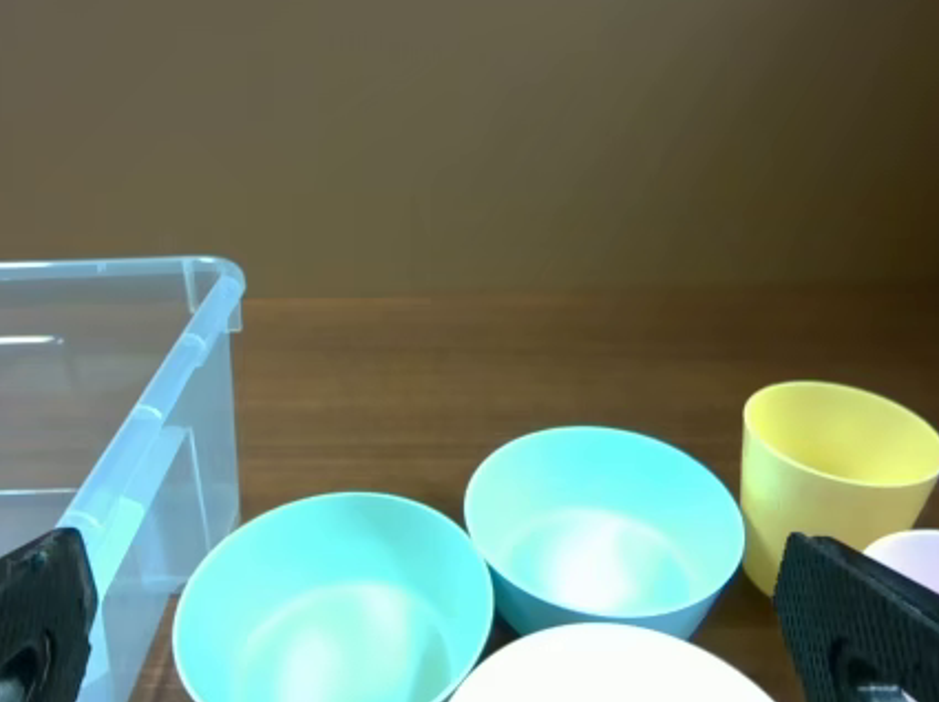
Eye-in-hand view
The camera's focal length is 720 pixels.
Pushing the yellow cup from its right side in the image, would it travel toward the edge or the middle of the photo?
Options: the middle | the edge
the middle
After exchanging the two side halves of this picture, would the right half contain the yellow cup?
Options: yes | no
no
